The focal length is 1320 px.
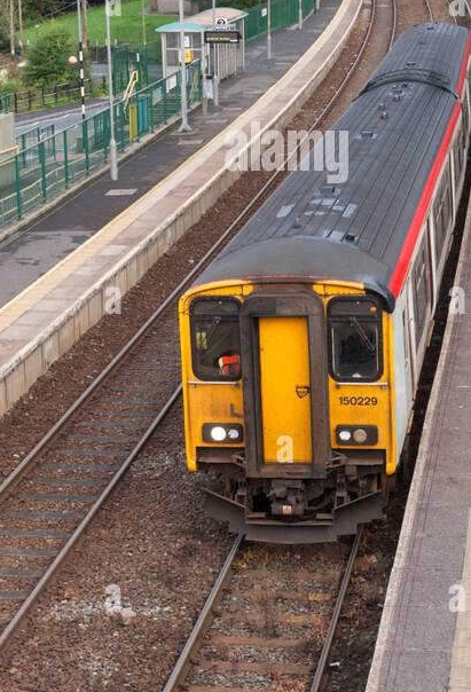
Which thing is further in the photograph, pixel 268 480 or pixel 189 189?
pixel 189 189

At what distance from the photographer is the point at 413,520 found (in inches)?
614

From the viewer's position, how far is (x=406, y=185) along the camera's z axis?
60.3 feet

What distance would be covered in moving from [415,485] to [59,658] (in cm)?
503

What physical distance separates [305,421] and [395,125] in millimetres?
9137

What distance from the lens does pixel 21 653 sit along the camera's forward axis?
45.7ft

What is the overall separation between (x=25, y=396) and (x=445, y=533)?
8344 millimetres

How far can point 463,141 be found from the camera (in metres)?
30.2

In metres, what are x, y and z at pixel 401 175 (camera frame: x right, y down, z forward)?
(2.40, -2.45, 18.80)

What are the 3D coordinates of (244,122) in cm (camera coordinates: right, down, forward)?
(30, -750, 4366)

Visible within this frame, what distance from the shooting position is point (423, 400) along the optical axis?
19602mm

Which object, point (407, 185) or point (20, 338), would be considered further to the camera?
point (20, 338)

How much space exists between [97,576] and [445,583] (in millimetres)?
3990

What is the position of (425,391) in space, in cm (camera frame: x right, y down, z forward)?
(289, 68, 2003)

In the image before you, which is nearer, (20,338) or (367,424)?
(367,424)

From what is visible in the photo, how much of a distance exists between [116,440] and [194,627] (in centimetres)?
575

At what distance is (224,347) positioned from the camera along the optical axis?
1465cm

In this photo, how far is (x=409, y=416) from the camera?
16410mm

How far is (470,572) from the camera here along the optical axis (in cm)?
1445

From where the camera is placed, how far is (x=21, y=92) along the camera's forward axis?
60.6 metres

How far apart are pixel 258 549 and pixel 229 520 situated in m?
0.60

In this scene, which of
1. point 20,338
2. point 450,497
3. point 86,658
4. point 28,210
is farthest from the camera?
point 28,210

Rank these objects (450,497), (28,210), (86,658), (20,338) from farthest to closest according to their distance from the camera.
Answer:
1. (28,210)
2. (20,338)
3. (450,497)
4. (86,658)
